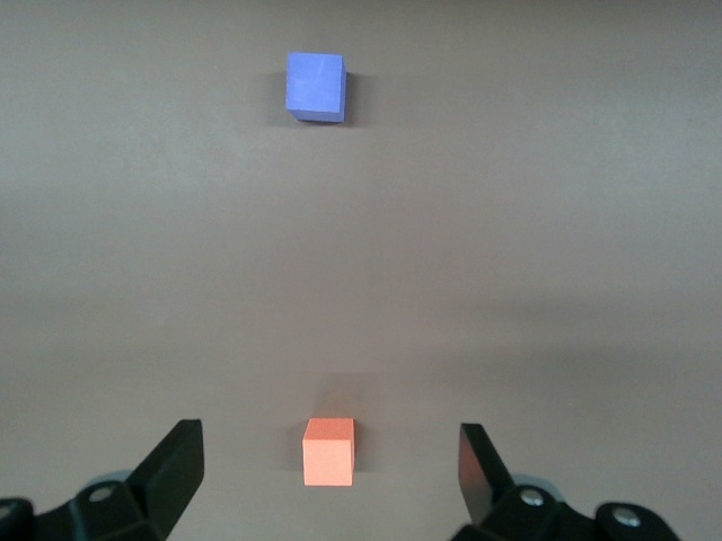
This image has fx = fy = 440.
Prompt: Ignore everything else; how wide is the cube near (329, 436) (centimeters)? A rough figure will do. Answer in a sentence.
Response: Side to side, the width of the cube near (329, 436) is about 6 cm.

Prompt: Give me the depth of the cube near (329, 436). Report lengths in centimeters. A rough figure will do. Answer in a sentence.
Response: The cube near (329, 436) is at a depth of 56 cm.

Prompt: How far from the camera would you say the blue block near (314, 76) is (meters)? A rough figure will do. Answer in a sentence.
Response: The z-distance from the camera to the blue block near (314, 76) is 0.47 m.

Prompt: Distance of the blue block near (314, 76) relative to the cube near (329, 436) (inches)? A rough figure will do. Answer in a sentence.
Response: The 3D distance between the cube near (329, 436) and the blue block near (314, 76) comes to 17 in.

